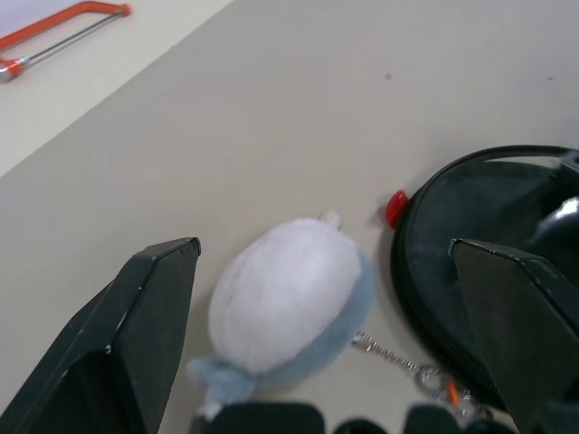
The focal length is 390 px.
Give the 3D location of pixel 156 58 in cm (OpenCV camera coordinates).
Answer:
(-14.7, -17.6, 42.5)

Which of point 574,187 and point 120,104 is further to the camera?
point 120,104

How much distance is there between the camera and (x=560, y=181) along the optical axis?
0.747ft

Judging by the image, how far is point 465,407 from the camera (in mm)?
182

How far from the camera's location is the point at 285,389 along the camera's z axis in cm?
17.1

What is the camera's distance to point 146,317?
2.69 inches

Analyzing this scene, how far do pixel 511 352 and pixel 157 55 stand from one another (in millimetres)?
452

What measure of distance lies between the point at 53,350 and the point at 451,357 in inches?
7.13

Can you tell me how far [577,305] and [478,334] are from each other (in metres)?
0.027

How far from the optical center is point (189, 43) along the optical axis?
0.445 meters

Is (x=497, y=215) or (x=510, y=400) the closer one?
(x=510, y=400)

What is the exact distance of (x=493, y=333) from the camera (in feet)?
0.269

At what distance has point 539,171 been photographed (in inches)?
9.51

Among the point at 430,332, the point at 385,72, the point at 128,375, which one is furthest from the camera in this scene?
the point at 385,72

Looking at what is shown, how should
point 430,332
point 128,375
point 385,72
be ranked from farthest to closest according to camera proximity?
point 385,72, point 430,332, point 128,375

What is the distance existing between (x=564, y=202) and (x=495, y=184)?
3.9 centimetres

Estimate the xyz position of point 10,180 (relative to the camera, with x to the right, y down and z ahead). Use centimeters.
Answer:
(-22.6, -3.0, 31.0)

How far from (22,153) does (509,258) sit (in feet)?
1.239

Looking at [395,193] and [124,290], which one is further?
[395,193]

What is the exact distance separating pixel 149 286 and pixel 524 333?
71 millimetres

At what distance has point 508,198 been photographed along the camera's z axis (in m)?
0.237

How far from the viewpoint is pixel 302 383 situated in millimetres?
176

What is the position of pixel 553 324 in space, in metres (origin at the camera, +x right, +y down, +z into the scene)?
(0.046, 0.019, 0.065)
